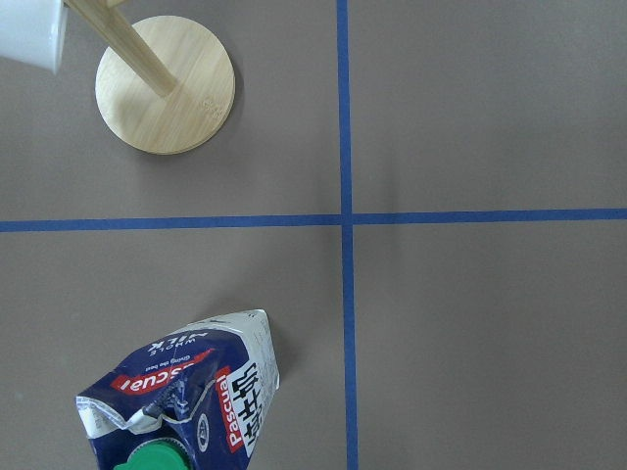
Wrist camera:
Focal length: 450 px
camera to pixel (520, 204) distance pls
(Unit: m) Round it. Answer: It's about 0.41 meters away.
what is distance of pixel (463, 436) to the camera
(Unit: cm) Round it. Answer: Roughly 40 centimeters.
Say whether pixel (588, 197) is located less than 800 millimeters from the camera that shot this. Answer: Yes.
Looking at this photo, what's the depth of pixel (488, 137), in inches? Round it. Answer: Somewhere near 16 inches.
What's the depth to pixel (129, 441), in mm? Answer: Looks like 221 millimeters.
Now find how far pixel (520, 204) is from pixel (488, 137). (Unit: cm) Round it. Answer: Somewhere around 7 centimeters.
